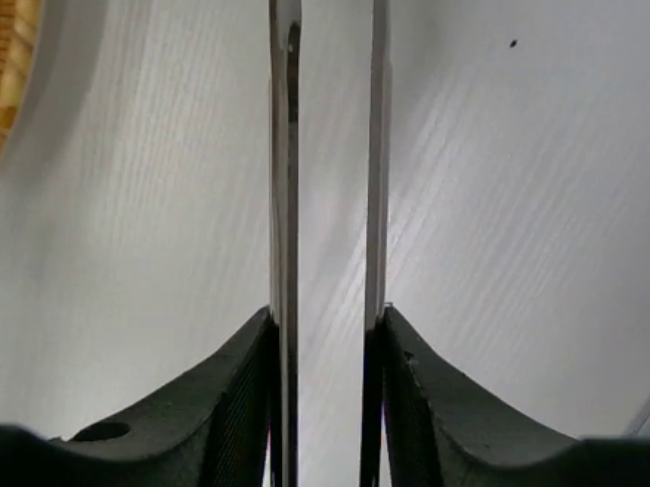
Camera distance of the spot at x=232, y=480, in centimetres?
about 8.1cm
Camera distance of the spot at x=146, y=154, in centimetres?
about 21.5cm
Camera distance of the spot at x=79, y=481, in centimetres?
about 4.1cm
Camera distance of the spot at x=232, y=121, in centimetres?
about 20.8cm
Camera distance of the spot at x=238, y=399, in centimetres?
about 9.1cm
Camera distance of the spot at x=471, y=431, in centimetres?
about 7.4cm
